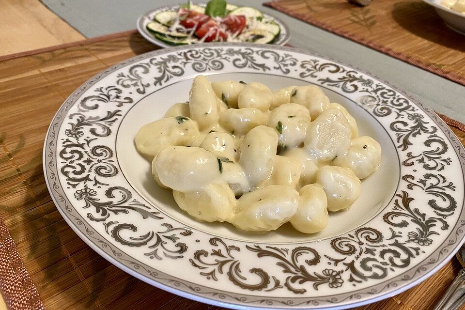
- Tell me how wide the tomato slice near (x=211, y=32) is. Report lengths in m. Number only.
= 0.037
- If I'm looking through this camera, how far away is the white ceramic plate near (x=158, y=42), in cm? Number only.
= 62.8
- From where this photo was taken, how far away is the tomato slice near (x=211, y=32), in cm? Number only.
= 65.9
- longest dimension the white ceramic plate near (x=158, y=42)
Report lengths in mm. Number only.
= 188
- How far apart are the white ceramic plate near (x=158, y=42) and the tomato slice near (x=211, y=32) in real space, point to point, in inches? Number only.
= 2.7
